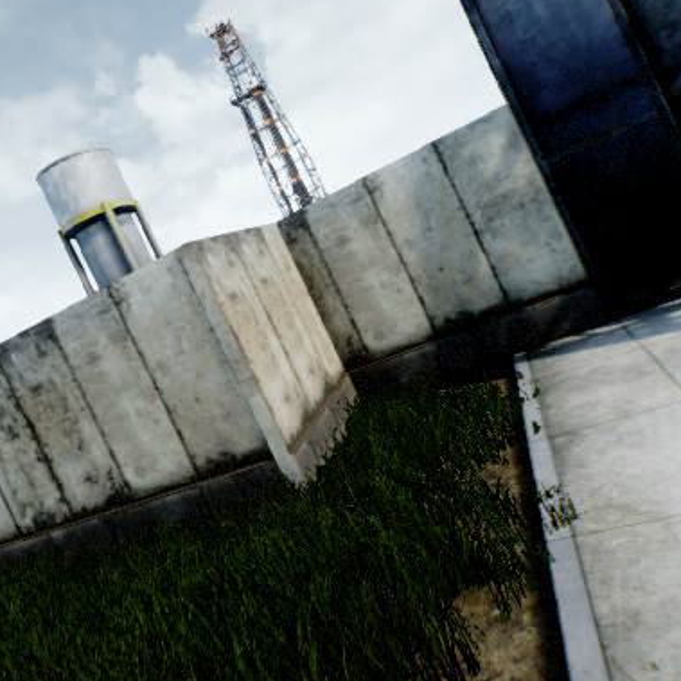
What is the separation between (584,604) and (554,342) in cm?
588

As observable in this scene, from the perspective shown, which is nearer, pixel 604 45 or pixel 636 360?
pixel 636 360

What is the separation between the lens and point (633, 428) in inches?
240

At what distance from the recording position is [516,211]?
9219mm

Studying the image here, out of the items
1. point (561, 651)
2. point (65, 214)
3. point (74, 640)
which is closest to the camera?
point (561, 651)

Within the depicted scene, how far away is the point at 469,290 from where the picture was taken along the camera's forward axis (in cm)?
968

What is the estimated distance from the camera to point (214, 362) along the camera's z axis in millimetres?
7340

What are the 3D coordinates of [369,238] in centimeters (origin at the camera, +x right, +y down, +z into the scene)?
(43, -176, 980)

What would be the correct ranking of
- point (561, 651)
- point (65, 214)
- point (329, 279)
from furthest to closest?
point (65, 214) → point (329, 279) → point (561, 651)

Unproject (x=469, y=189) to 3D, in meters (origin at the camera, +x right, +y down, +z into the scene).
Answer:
(1.96, -2.40, 9.27)

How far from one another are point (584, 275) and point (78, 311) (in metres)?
7.50

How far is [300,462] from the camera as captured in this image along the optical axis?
24.7 ft

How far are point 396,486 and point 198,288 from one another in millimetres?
3290

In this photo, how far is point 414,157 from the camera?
30.5 ft

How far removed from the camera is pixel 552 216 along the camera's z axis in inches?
360

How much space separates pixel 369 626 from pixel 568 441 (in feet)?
9.89

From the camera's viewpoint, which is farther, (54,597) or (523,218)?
(523,218)

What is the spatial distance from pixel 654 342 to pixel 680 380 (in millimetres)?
1363

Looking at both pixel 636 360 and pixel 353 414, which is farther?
pixel 353 414

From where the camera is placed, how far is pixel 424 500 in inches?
241

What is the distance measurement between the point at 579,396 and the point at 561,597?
3.41 m

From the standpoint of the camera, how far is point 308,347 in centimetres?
930

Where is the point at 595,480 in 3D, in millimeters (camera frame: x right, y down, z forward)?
(2144, 1181, 5491)
